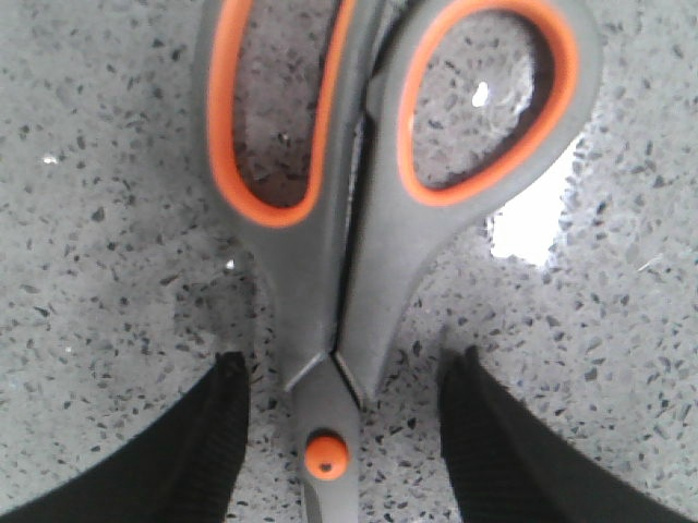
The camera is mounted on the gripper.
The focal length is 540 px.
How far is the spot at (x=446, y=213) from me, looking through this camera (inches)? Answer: 4.3 in.
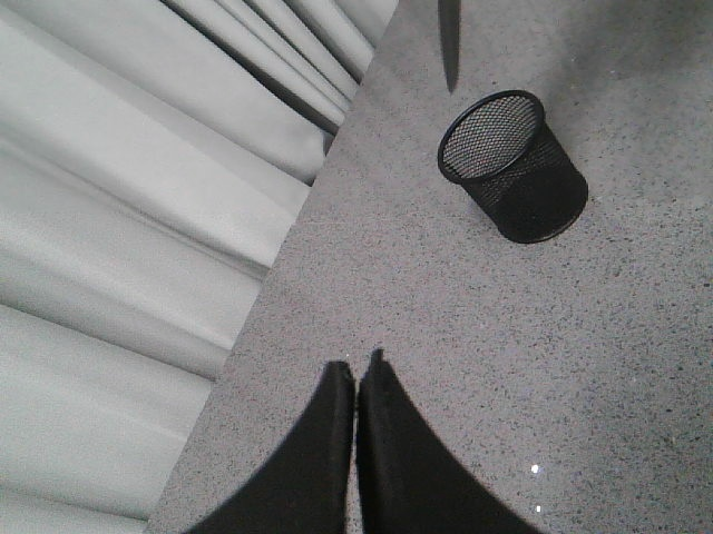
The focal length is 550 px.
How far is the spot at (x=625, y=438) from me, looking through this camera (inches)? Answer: 13.5 in.
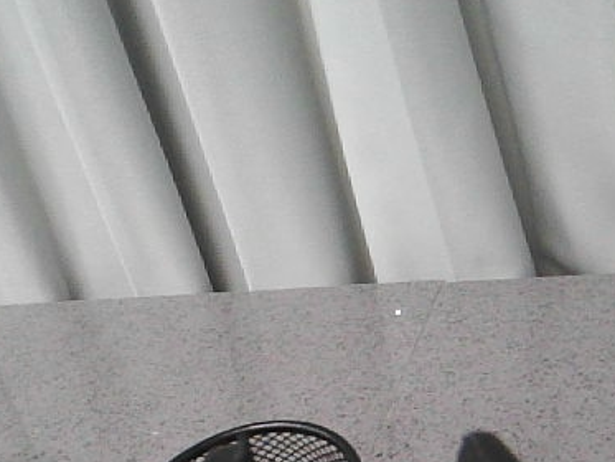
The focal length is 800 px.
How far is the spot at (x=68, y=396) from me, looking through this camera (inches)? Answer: 23.9 in.
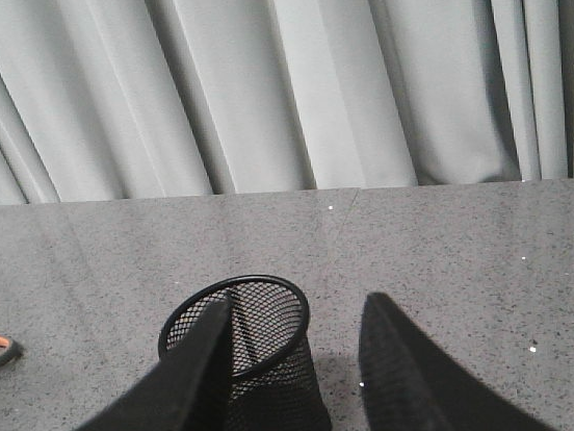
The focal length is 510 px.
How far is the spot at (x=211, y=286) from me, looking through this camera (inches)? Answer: 13.3 in.
